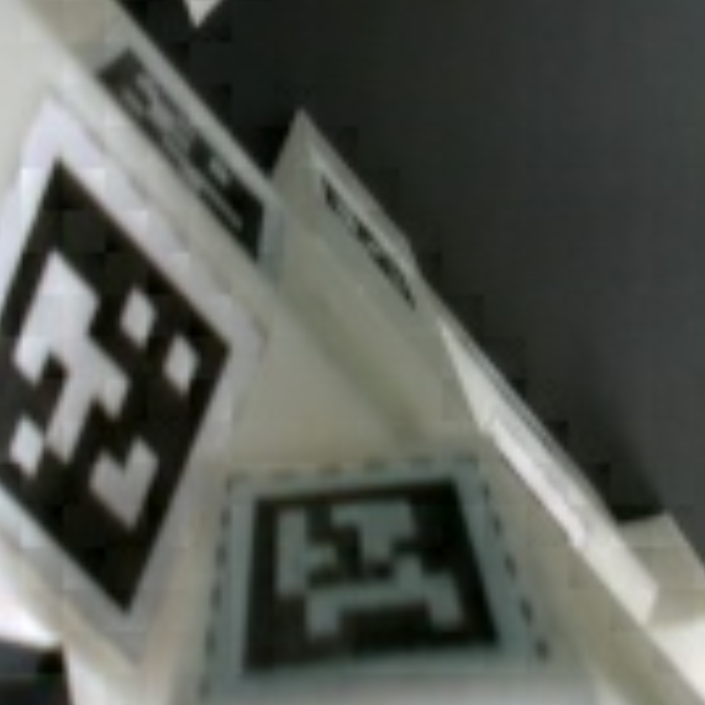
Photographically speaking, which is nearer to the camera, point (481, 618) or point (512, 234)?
point (481, 618)

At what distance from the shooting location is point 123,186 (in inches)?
3.20

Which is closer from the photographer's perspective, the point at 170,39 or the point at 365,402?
the point at 365,402

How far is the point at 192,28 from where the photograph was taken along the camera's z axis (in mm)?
176

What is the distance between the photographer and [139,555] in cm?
8.7

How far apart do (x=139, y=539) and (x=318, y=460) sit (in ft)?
0.063

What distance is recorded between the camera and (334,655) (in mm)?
63

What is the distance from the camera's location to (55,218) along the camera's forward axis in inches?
3.20

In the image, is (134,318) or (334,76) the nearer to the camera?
(134,318)

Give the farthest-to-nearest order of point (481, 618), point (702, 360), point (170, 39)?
1. point (702, 360)
2. point (170, 39)
3. point (481, 618)

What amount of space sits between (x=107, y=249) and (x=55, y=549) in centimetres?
1.9

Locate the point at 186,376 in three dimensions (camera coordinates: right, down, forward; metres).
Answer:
(-0.017, 0.001, 0.084)

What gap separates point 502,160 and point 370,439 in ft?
0.359

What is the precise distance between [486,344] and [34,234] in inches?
5.06

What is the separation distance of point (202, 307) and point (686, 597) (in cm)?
13.5

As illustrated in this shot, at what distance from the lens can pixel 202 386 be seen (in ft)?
0.277

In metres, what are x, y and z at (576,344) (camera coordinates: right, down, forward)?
(0.053, -0.001, 0.195)

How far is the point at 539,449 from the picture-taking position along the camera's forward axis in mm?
167

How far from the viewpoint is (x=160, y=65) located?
10.5 centimetres

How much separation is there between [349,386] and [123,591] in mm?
26

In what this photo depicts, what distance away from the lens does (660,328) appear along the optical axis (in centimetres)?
19.6

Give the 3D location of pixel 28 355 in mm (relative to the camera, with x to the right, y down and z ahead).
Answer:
(-32, 0, 83)

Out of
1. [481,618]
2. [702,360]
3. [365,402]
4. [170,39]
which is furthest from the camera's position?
[702,360]
